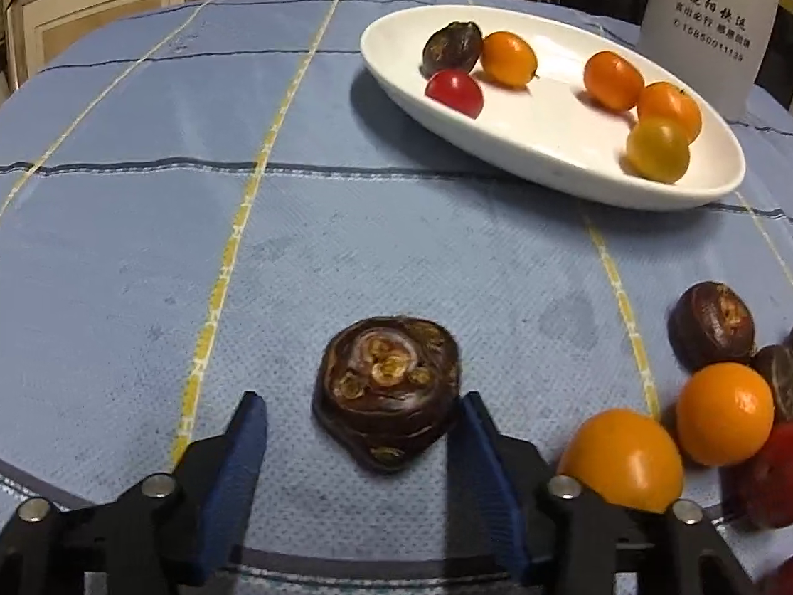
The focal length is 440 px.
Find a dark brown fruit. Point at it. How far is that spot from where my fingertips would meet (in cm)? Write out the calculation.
Where the fingertips would meet: pixel (359, 408), depth ≈ 13.1 cm
Dark brown fruit: pixel (387, 388), depth ≈ 10.9 cm
Ahead = object depth − fingertip depth = 10.9 − 13.1 = -2.2 cm
Right of the fingertips ≈ 0.7 cm
Down from the fingertips ≈ -1.1 cm
Distance = √(ahead² + right² + down²) = √((-2.2)² + 0.7² + (-1.1)²) = 2.6 cm
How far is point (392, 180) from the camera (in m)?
0.196
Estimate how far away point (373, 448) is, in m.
0.110
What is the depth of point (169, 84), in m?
0.271
